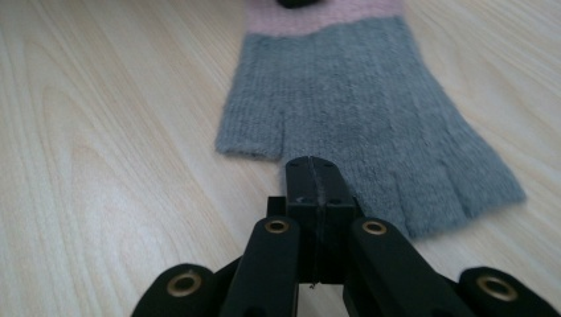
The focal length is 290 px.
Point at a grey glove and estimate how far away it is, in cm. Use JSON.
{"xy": [369, 124], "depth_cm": 11.2}
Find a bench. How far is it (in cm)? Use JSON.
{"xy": [113, 144], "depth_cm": 13.2}
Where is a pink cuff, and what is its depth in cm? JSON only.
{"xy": [324, 16], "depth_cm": 16.1}
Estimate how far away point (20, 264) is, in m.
0.111
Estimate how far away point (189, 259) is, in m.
0.110
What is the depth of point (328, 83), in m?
0.132
